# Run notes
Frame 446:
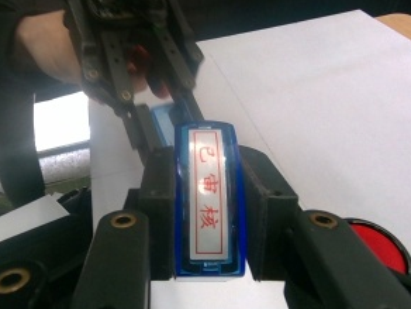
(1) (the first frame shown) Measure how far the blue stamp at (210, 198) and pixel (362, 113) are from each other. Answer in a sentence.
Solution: The real-world distance between the blue stamp at (210, 198) and pixel (362, 113) is approximately 36 cm.
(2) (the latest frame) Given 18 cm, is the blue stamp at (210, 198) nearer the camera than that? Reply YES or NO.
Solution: YES
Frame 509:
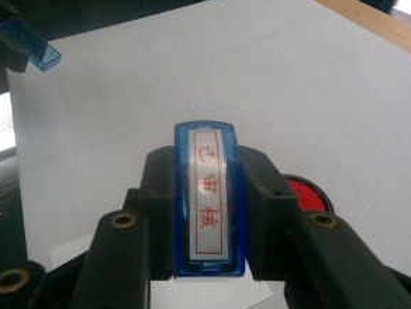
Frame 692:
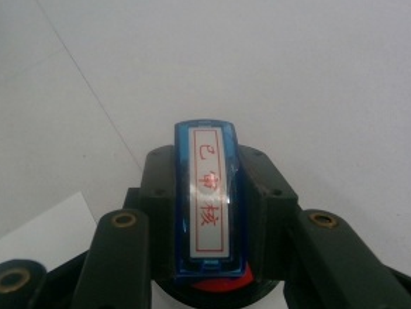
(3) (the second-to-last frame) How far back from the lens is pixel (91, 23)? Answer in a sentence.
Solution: Seen from the camera, pixel (91, 23) lies at a depth of 120 cm.
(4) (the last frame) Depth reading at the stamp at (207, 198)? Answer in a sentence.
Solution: The stamp at (207, 198) has a depth from the camera of 9 cm.
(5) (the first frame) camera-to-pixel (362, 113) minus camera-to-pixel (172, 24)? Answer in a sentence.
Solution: The depth of pixel (362, 113) minus the depth of pixel (172, 24) comes out to 18 cm.
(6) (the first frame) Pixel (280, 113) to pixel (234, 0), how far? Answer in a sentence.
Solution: The Euclidean distance from pixel (280, 113) to pixel (234, 0) measures 98 cm.
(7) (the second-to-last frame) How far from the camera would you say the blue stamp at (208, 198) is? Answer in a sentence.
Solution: The blue stamp at (208, 198) appears at a camera distance of 9 cm.
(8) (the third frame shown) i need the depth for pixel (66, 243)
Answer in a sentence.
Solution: Looking through the camera, pixel (66, 243) is about 15 cm away.
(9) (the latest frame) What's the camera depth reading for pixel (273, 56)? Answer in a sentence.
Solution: Along the camera's viewing axis, pixel (273, 56) is 19 cm out.
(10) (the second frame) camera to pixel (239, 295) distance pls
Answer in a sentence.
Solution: The depth of pixel (239, 295) is 23 cm.
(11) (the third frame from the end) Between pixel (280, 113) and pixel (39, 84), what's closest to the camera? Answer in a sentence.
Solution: Of pixel (39, 84) and pixel (280, 113), the one nearer the lens is pixel (39, 84).
